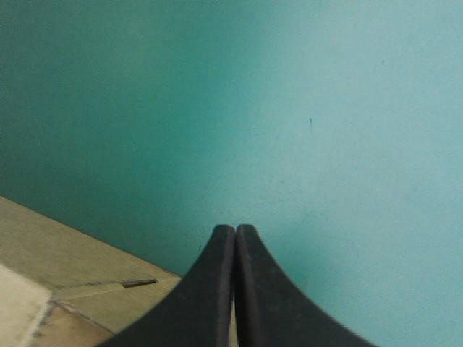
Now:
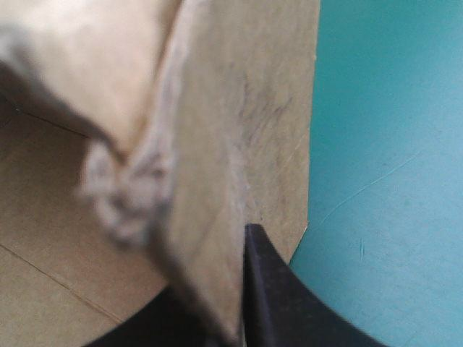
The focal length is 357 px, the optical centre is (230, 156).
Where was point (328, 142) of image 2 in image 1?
[167, 188]
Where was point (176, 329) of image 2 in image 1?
on the gripper
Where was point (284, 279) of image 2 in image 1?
on the gripper
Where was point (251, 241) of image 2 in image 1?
on the gripper
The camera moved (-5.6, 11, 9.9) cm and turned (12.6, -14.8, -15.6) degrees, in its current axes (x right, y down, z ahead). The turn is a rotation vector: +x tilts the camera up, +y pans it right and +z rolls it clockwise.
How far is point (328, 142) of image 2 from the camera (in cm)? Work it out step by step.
Match in image 1: (167, 188)
Lens distortion: small
Corrected for the turn = (167, 188) rotated by (-12.6, 14.8, 15.6) degrees = (241, 262)
Parallax in y = 262 − 142 = 120 px
Pixels from centre = 262 − 156 = 106 px
Depth = (focal length × move down − pixels from centre × move ahead) / parallax = (357 × 11 − 106 × 9.9) / 120 = (3927 − 1049.4) / 120 = 2877.6 / 120 = 24.0 cm
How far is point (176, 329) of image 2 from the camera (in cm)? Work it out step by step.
Match in image 1: it moves with the camera, so can't triangulate
Depth by eye ≈ 6.3 cm
